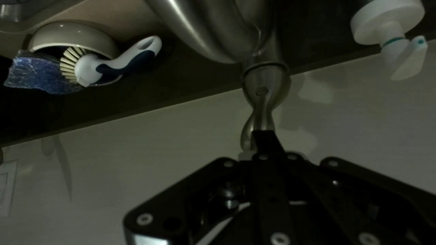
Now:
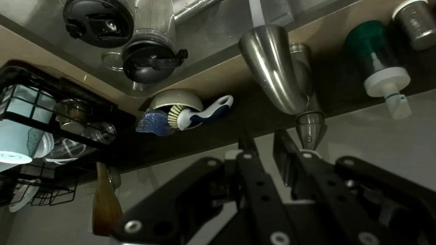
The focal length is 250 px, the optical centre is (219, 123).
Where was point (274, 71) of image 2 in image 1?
out of view
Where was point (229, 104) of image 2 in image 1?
[155, 50]
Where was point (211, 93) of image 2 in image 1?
[129, 31]
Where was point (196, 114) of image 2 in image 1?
[104, 63]
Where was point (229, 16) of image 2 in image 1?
out of view
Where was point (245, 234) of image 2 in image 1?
on the gripper
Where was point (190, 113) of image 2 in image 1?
[96, 62]
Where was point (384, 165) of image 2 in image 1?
[361, 145]
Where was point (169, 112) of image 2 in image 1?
[62, 58]
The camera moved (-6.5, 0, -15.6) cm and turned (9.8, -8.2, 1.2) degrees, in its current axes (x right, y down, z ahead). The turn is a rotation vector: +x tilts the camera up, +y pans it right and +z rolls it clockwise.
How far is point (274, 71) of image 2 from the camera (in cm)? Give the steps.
Match in image 1: out of view, so can't triangulate
Depth by eye: about 24.6 cm
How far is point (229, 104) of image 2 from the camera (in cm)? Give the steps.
Match in image 1: (155, 50)
Lens distortion: small
Without the rotation = (155, 50) rotated by (-9.8, 8.2, -1.2) degrees = (193, 97)
Parallax in x = 193 - 229 = -36 px
Pixels from centre = 193 - 219 = -26 px
Depth = (focal length * move right - pixels from centre * move ahead) / parallax = (250 * (-6.5) - (-26) * (-15.6)) / (-36) = (-1625 - 405.6) / (-36) = -2030.6 / (-36) = 56.4 cm
